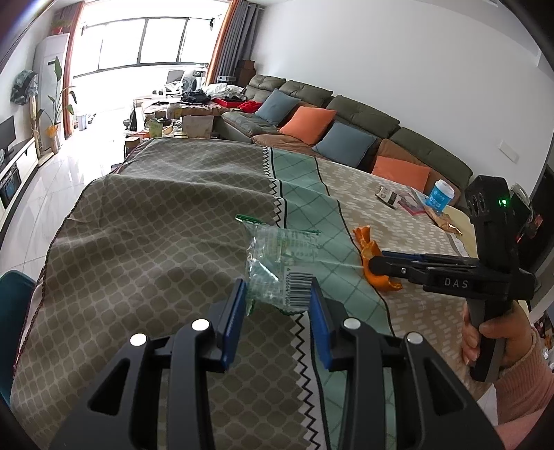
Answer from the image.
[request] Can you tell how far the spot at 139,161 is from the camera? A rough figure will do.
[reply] About 25 cm.
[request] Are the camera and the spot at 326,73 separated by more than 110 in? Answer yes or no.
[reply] no
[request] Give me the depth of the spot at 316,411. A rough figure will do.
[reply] 9 cm, roughly.
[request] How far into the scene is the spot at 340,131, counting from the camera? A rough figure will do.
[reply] Close to 152 cm.
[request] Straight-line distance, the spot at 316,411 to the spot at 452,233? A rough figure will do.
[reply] Roughly 47 cm.
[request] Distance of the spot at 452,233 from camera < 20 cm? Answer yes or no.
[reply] no
